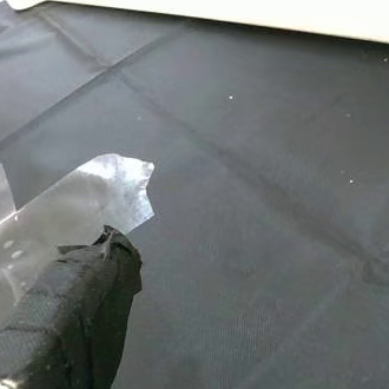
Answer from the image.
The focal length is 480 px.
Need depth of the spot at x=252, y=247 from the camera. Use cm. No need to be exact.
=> 16 centimetres.
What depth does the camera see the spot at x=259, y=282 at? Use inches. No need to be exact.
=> 6 inches.
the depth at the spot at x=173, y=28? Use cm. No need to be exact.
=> 30 centimetres.
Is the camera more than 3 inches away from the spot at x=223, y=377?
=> Yes.
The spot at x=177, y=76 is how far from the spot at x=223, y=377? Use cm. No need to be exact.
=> 17 centimetres.
